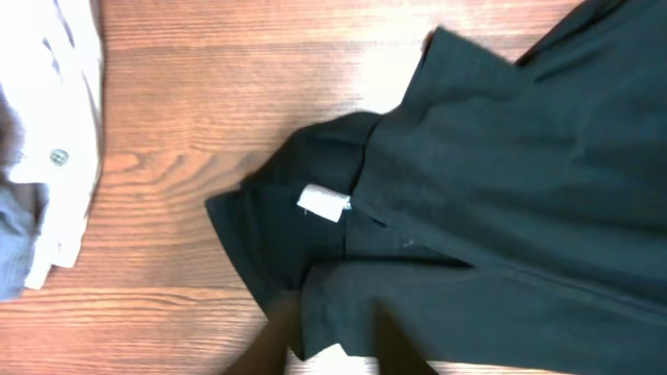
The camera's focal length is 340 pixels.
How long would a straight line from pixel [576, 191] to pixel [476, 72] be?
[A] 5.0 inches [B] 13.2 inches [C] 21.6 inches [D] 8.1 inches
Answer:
[A]
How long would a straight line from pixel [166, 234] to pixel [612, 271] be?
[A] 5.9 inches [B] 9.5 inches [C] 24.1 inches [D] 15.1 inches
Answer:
[D]
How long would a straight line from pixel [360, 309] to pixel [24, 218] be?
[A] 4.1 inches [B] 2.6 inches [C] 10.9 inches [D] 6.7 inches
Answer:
[C]
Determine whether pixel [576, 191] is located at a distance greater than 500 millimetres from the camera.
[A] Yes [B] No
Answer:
[B]
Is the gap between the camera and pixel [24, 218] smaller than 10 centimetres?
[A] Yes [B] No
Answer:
[B]
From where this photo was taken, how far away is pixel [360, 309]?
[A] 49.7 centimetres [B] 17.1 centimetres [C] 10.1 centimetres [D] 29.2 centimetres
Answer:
[D]
